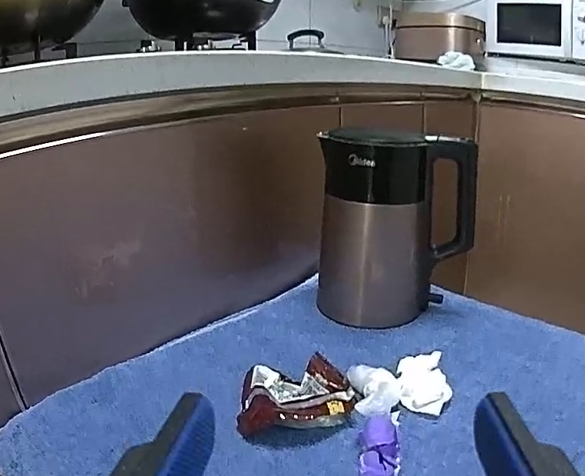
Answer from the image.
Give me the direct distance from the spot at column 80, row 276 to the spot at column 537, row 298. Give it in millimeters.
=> I get 1161 millimeters.
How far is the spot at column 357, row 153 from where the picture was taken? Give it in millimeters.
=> About 547 millimeters from the camera.
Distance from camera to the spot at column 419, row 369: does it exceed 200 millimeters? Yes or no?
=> Yes
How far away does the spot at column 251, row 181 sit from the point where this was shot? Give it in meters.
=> 0.645 meters, roughly.
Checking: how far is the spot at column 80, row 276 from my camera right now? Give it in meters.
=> Maybe 0.480 meters.
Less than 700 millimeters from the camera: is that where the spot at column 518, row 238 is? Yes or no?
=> No
